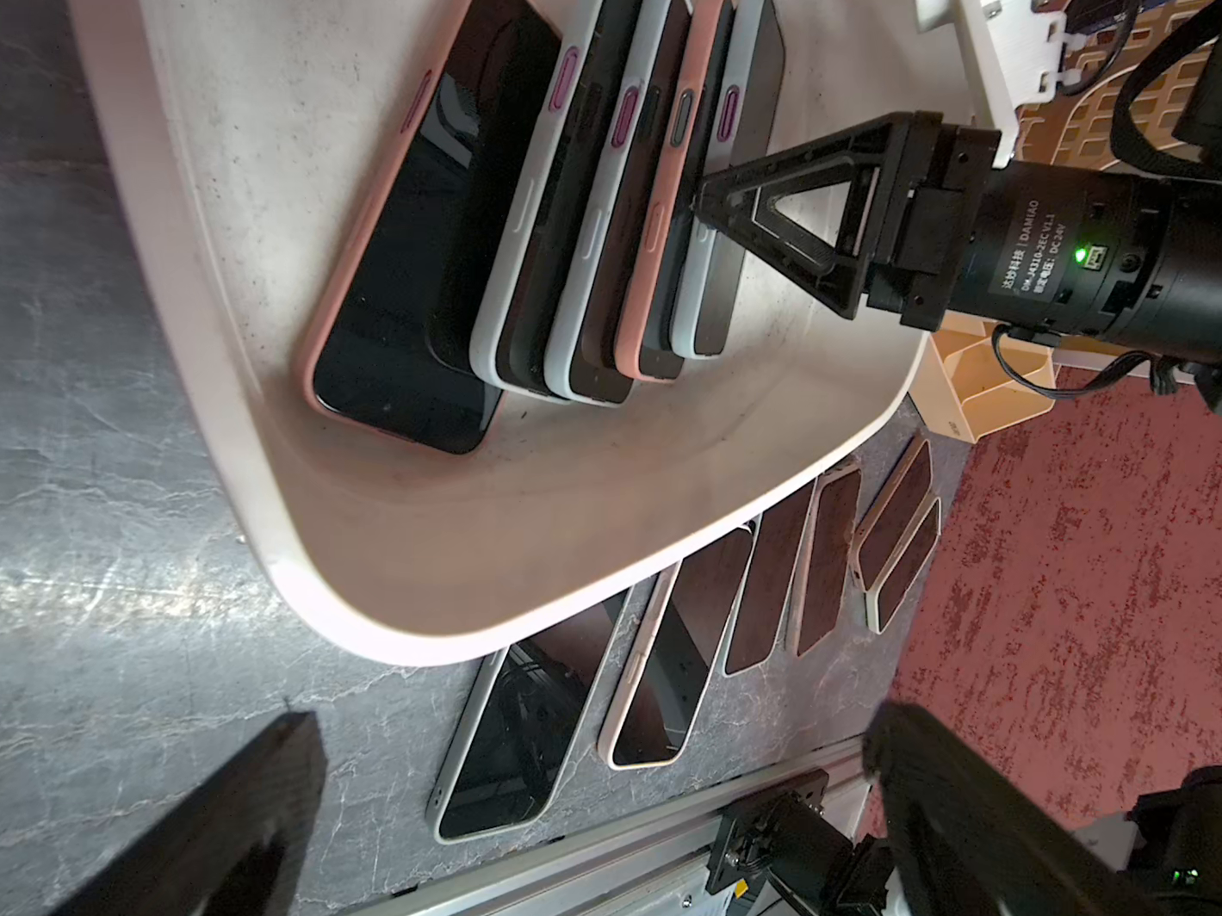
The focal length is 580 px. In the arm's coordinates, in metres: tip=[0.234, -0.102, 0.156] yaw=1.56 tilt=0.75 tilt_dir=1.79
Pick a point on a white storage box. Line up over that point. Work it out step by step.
White storage box: at (253, 11)
Where the gripper would land: (316, 465)
Offset right in the image ≈ 0.002 m
Offset up in the image ≈ 0.126 m
Image right, in the arm's axes = (cos(yaw), sin(yaw)) = (cos(1.56), sin(1.56)) = (0.011, 1.000)
Image up, in the arm's axes = (-sin(yaw), cos(yaw)) = (-1.000, 0.011)
Move = offset right × image right + offset up × image up = 0.002 × (0.011, 1.000) + 0.126 × (-1.000, 0.011) = (-0.126, 0.003) m
New position = tip + move = (0.234, -0.102) + (-0.126, 0.003) = (0.108, -0.099) m
Distance to move = √((-0.126)² + 0.003²) = 0.126 m
Lined up before the move (within 0.02 m)? 0.126 ≥ 0.02, so no
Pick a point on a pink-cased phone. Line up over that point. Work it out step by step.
Pink-cased phone: at (706, 8)
Where the gripper would land: (316, 465)
Offset right in the image ≈ 0.164 m
Offset up in the image ≈ 0.150 m
Image right, in the arm's axes = (cos(yaw), sin(yaw)) = (cos(1.56), sin(1.56)) = (0.011, 1.000)
Image up, in the arm's axes = (-sin(yaw), cos(yaw)) = (-1.000, 0.011)
Move = offset right × image right + offset up × image up = 0.164 × (0.011, 1.000) + 0.150 × (-1.000, 0.011) = (-0.148, 0.166) m
New position = tip + move = (0.234, -0.102) + (-0.148, 0.166) = (0.086, 0.064) m
Distance to move = √((-0.148)² + 0.166²) = 0.222 m
Lined up before the move (within 0.02 m)? 0.222 ≥ 0.02, so no
